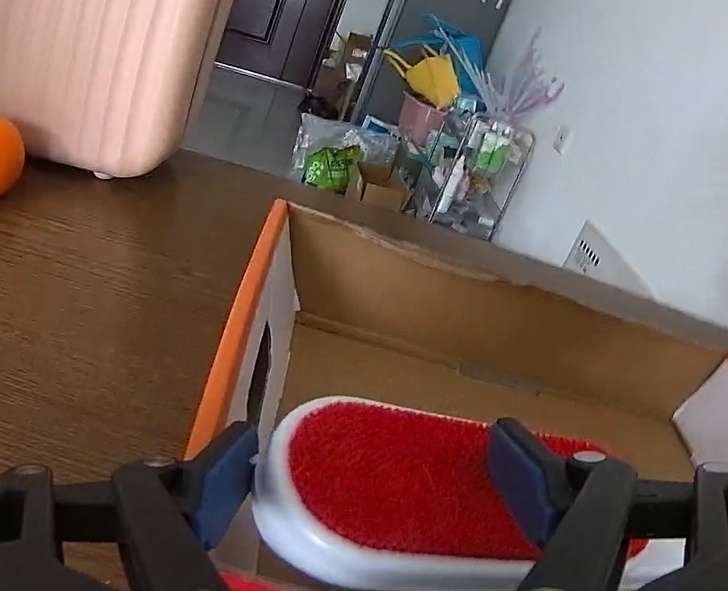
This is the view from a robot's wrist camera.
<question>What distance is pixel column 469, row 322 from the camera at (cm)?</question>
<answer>About 34.2 centimetres</answer>
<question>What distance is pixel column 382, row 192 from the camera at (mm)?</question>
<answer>About 2209 millimetres</answer>
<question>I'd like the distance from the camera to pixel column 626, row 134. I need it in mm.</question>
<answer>About 1432 millimetres</answer>
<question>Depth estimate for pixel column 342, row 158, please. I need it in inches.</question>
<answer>About 97.9 inches</answer>
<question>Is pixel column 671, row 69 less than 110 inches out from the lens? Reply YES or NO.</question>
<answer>YES</answer>
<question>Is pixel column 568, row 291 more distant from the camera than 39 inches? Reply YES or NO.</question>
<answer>NO</answer>
